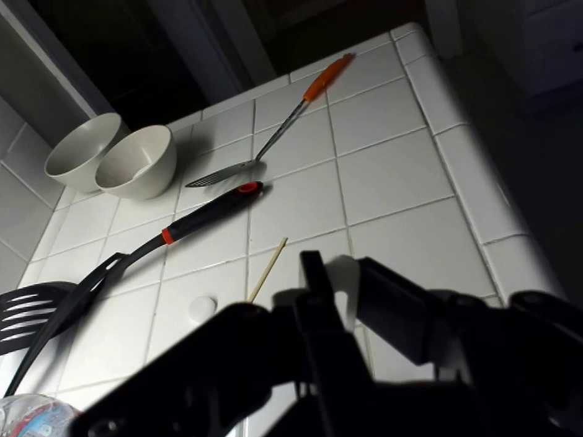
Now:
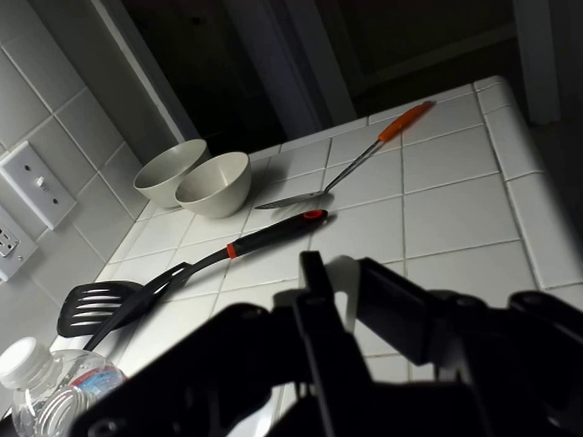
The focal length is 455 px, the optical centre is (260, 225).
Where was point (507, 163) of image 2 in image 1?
[433, 117]
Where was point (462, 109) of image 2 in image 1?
[383, 60]
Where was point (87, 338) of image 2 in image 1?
[22, 352]
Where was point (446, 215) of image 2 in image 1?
[381, 176]
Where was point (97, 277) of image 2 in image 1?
[21, 279]
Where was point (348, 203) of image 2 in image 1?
[282, 170]
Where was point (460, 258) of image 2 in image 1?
[400, 220]
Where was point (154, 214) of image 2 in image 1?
[73, 200]
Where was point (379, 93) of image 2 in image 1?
[290, 37]
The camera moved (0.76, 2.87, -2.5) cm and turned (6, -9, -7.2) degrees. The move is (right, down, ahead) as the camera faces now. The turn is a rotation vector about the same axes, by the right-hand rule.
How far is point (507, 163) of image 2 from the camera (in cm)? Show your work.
Match in image 1: (433, 117)
Lens distortion: small
Without the rotation = (433, 117) rotated by (-6, 9, 7.2) degrees = (527, 188)
Parallax in y = 188 − 163 = 25 px
Pixels from centre = 188 − 225 = -37 px
Depth = (focal length × move down − pixels from centre × move ahead) / parallax = (455 × 2.87 − (-37) × (-2.5)) / 25 = (1305.85 − 92.5) / 25 = 1213.35 / 25 = 48.5 cm
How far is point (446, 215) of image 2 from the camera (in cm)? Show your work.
Match in image 1: (381, 176)
Lens distortion: small
Without the rotation = (381, 176) rotated by (-6, 9, 7.2) degrees = (463, 243)
Parallax in y = 243 − 215 = 28 px
Pixels from centre = 243 − 225 = 18 px
Depth = (focal length × move down − pixels from centre × move ahead) / parallax = (455 × 2.87 − 18 × (-2.5)) / 28 = (1305.85 − (-45)) / 28 = 1350.85 / 28 = 48.2 cm
